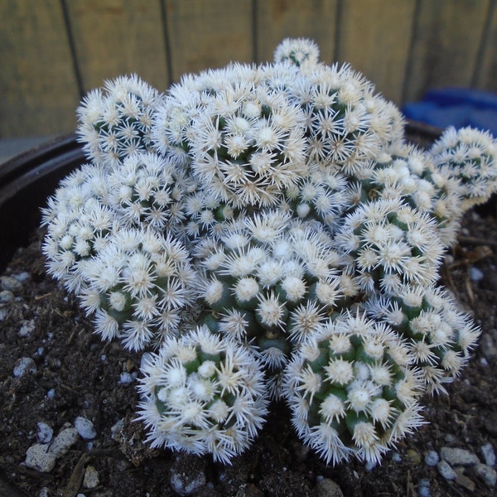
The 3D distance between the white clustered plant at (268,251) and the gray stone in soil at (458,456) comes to 6.1 cm.
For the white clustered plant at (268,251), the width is 9.2 cm.
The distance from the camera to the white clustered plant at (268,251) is 15.8 cm.
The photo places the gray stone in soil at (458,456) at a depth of 16.7 cm.
